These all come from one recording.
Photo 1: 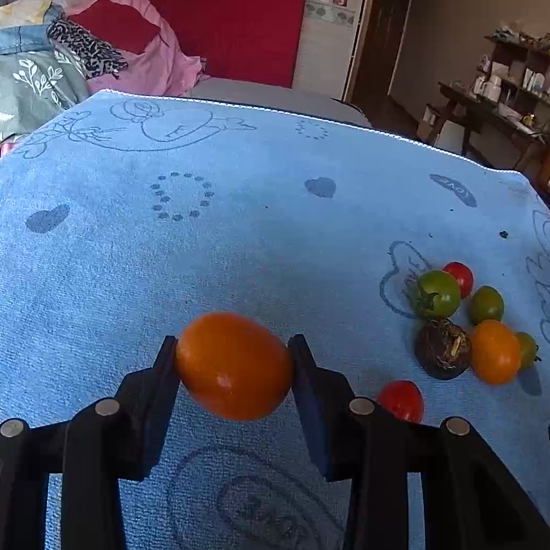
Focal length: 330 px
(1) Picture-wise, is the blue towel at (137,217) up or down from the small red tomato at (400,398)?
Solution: up
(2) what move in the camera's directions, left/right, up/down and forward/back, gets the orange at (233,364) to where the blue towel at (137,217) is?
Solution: left: 0.069 meters / up: 0.062 meters / forward: 0.133 meters
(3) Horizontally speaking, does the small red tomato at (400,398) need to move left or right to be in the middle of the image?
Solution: left
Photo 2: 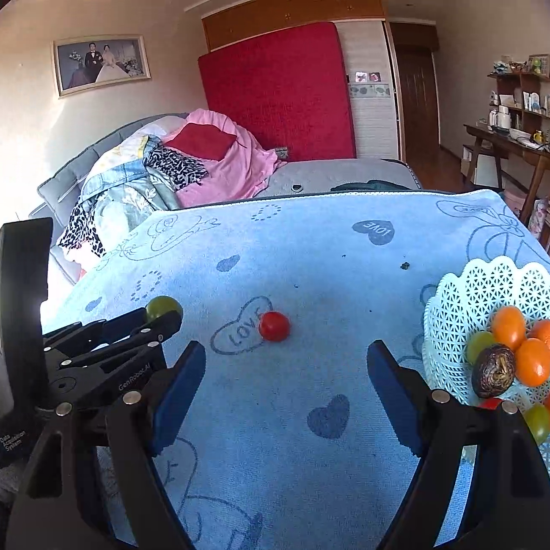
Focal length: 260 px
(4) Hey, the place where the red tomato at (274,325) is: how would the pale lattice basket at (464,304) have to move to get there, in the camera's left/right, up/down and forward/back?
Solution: left: 0.164 meters / down: 0.020 meters / forward: 0.047 meters
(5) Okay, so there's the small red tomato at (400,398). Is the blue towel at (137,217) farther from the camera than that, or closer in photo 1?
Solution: farther
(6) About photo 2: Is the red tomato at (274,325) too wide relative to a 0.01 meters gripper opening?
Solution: yes
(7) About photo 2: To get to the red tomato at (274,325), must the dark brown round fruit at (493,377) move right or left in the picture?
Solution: left
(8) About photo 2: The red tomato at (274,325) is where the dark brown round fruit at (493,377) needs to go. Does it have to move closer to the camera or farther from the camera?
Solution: farther
